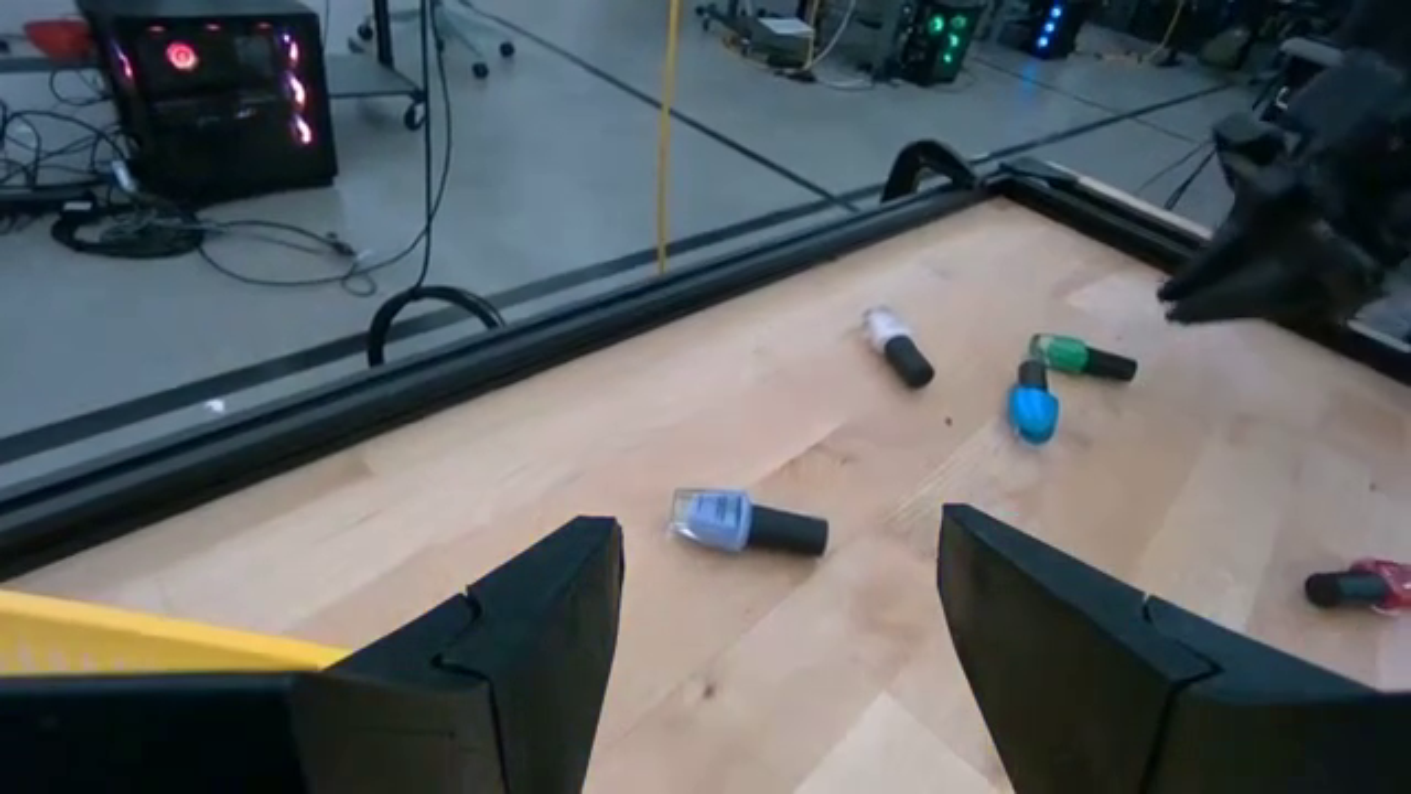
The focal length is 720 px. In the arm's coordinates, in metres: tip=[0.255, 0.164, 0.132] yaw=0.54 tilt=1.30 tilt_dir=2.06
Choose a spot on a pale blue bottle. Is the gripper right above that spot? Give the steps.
Pale blue bottle: pixel (717, 521)
Where the gripper would land: below the picture
Gap right in the picture ≈ 0.015 m
Gap up in the picture ≈ 0.123 m
Picture right, in the arm's axes = (cos(yaw), sin(yaw)) = (cos(0.54), sin(0.54)) = (0.858, 0.514)
Picture up, in the arm's axes = (-sin(yaw), cos(yaw)) = (-0.514, 0.858)
Move = gap right × picture right + gap up × picture up = 0.015 × (0.858, 0.514) + 0.123 × (-0.514, 0.858) = (-0.050, 0.113) m
Goal = tip + move = (0.255, 0.164) + (-0.050, 0.113) = (0.205, 0.277) m
Length of the move = √((-0.050)² + 0.113²) = 0.124 m
Lined up (within 0.02 m)? 0.124 ≥ 0.02, so no
